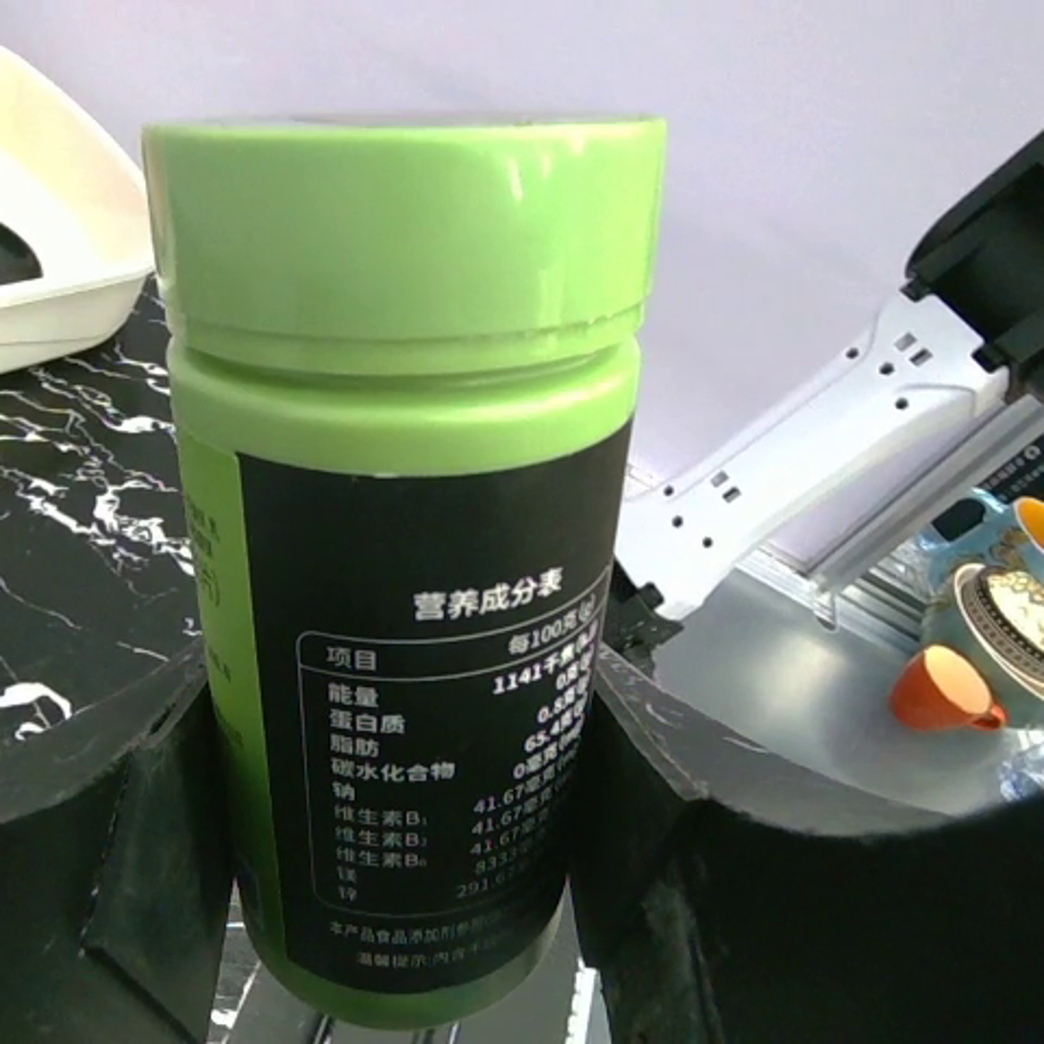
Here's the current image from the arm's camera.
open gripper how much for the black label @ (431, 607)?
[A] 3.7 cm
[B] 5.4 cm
[A] 3.7 cm

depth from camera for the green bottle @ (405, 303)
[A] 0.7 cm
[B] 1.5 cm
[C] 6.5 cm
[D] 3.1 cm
[C] 6.5 cm

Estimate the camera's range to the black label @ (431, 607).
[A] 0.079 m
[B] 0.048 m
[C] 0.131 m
[A] 0.079 m

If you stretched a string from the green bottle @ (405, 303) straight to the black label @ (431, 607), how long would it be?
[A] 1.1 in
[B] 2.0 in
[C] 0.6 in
[A] 1.1 in

